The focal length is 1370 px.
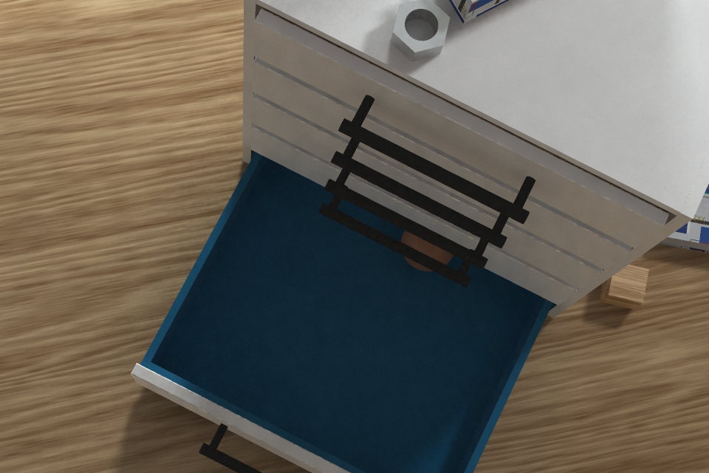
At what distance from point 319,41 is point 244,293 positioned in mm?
455

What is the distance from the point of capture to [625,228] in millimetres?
1065

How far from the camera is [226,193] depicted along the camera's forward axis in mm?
1464

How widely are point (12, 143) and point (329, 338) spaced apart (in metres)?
0.396

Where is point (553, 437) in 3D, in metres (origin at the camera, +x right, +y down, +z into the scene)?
(0.208, 0.210, 1.436)

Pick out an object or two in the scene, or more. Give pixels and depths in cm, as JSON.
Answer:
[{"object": "nut", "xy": [427, 15], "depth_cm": 101.9}]

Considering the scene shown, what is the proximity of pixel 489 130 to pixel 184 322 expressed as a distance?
506mm

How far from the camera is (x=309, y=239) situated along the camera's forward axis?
1.447 metres

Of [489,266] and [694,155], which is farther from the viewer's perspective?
[489,266]

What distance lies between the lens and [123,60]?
148.6 cm

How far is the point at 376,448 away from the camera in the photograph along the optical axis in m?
1.406

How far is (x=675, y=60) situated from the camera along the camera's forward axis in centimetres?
104.0

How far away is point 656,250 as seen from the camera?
148.9 centimetres

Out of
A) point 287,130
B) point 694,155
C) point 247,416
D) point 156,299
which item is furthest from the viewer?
point 156,299

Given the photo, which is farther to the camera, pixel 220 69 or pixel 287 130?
pixel 220 69

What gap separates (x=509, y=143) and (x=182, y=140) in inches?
21.16

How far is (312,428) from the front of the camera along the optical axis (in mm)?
1405

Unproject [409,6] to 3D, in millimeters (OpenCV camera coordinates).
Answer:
(40, -169, 1010)
